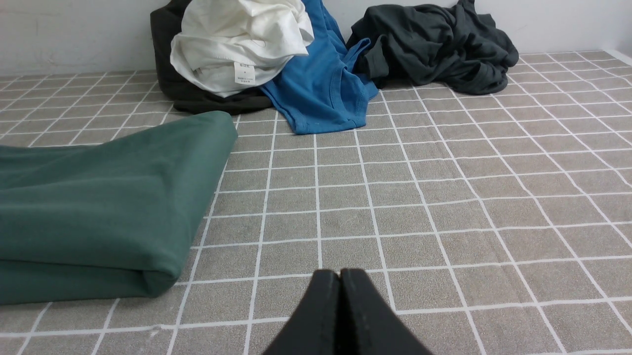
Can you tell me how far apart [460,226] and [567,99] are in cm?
33.0

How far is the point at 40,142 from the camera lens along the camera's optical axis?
539 mm

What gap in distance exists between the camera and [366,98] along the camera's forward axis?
577 mm

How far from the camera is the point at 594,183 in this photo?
16.67 inches

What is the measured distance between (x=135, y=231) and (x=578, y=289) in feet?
1.01

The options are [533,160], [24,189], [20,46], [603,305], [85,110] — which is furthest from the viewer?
[20,46]

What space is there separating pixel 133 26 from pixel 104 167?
1.339 ft

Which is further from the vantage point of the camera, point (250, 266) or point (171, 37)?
point (171, 37)

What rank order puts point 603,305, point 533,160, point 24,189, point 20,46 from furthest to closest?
point 20,46, point 533,160, point 24,189, point 603,305

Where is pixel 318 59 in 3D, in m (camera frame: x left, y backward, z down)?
(0.009, -0.610, -0.172)

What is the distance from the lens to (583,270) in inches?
12.94

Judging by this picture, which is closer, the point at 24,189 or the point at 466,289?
the point at 466,289

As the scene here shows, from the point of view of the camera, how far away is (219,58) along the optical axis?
0.56 meters

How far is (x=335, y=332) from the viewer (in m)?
0.09

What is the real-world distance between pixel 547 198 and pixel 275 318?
26.7cm

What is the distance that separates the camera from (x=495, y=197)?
40.9 cm

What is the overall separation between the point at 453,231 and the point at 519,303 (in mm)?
82

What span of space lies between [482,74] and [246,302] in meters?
0.46

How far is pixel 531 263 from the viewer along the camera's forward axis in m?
0.34

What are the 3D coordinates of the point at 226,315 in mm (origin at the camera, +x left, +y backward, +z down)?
(66, -301, 87)

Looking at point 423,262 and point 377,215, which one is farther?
point 377,215

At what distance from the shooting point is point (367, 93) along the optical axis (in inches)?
22.91

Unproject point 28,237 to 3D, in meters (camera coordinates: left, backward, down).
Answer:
(0.202, -0.306, 0.035)
